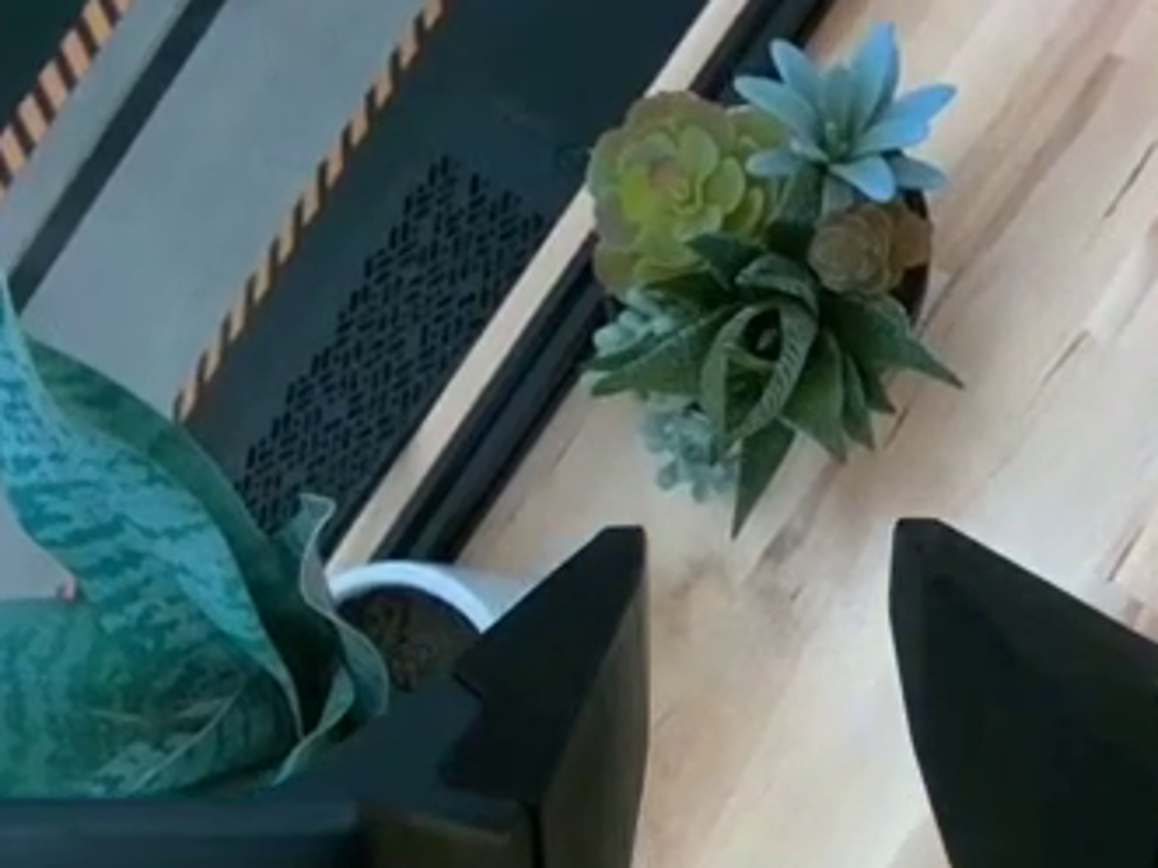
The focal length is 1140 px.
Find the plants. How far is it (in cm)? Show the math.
Position in the image: (764, 260)
Edge pixels: (765, 74), (775, 477)
Apparent size = √((775 − 765)² + (477 − 74)²) = 403 px
Actual size ≈ 10.8 cm
Distance from the camera = focal length × actual size / apparent size = 1140 × 10.8 / 403 = 30.6 cm
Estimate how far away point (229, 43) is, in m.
1.717
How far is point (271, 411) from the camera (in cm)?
81.8
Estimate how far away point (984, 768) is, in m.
0.082
